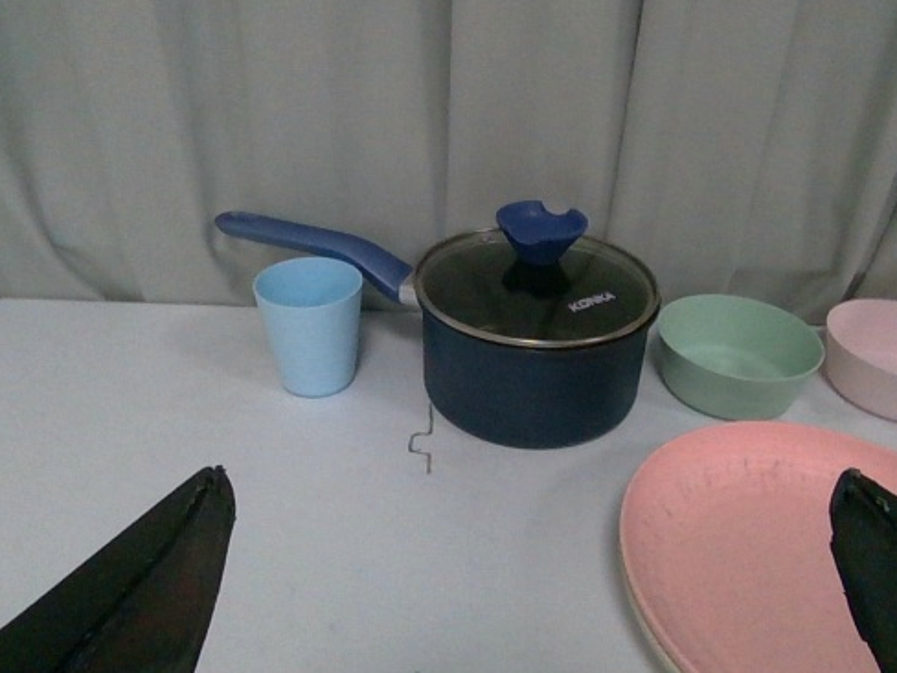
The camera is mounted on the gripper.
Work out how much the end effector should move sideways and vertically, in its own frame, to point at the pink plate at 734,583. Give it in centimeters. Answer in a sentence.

Move the gripper 14.5 centimetres to the right and 25.0 centimetres down.

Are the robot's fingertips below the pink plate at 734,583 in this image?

No.

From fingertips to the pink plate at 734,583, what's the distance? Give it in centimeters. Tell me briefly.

34.7 centimetres, roughly.

